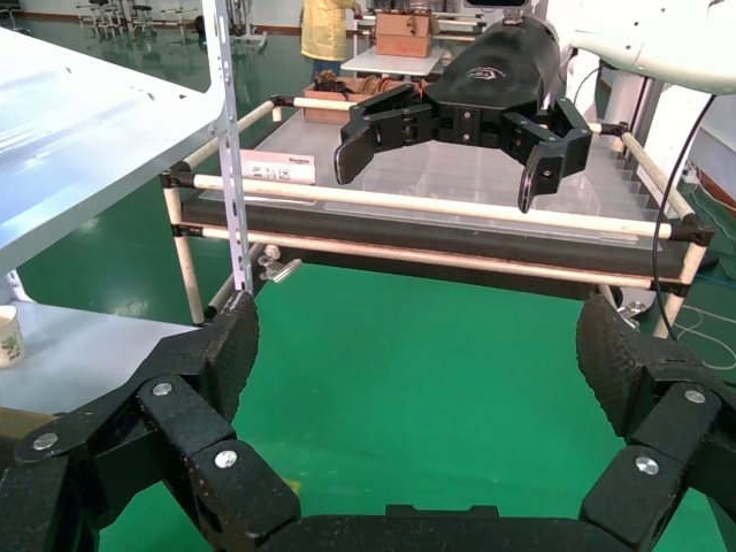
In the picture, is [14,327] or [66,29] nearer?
[14,327]

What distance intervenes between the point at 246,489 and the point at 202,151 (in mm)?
1176

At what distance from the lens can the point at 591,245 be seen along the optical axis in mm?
942

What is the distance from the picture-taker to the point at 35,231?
0.380 m

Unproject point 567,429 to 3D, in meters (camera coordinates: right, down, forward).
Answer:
(0.236, 0.182, 0.576)

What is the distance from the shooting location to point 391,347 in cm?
68.8

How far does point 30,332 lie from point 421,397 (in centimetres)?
70.8

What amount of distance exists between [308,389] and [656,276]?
638mm

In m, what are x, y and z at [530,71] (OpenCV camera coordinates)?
(0.108, -0.135, 0.326)

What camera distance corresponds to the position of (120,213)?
110.26 inches

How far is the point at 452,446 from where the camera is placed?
55.7cm

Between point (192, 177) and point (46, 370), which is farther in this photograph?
point (192, 177)

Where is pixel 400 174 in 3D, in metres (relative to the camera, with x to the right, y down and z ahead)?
(0.080, -0.244, 1.202)

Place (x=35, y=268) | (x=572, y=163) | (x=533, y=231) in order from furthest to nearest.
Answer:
(x=35, y=268), (x=533, y=231), (x=572, y=163)

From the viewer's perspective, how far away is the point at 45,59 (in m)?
0.651

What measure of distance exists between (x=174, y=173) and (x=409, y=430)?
0.774 meters

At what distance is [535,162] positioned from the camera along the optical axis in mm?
258

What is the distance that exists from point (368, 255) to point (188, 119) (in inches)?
19.57

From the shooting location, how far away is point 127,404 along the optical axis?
10.7 cm

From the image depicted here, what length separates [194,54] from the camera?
4.853m

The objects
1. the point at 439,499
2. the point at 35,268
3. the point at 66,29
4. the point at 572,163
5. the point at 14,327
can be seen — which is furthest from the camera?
the point at 66,29

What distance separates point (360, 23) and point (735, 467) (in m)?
4.372

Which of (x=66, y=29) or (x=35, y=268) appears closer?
(x=35, y=268)
